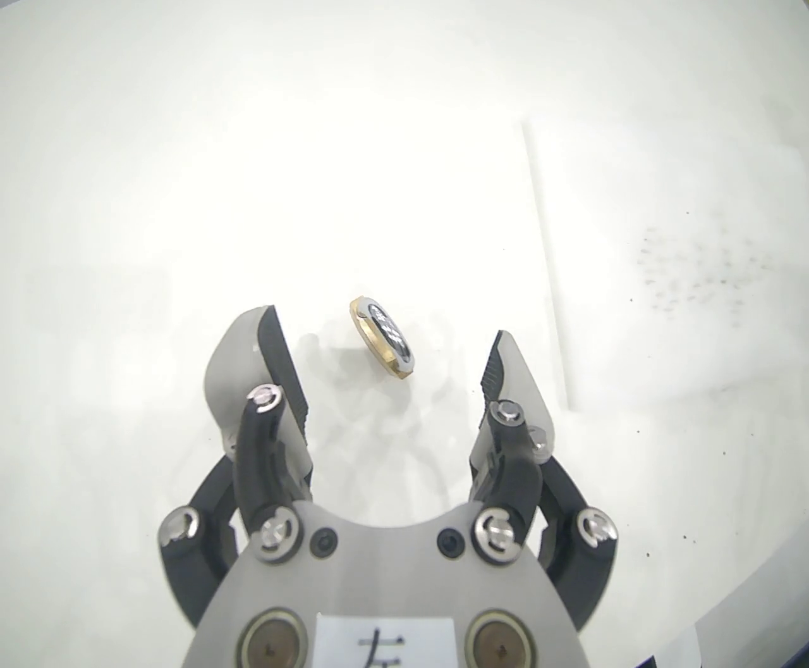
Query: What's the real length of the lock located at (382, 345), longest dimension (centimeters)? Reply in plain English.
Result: The overall length of the lock located at (382, 345) works out to 4.5cm.
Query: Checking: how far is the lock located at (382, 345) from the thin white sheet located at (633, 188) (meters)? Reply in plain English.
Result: The vector from the lock located at (382, 345) to the thin white sheet located at (633, 188) has a length of 0.214m.
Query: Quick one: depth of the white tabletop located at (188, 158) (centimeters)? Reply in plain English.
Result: Relative to the camera, the white tabletop located at (188, 158) sits at a depth of 16.9cm.
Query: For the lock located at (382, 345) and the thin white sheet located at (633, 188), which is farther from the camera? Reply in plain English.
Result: Of the lock located at (382, 345) and the thin white sheet located at (633, 188), the one farther from the camera is the thin white sheet.
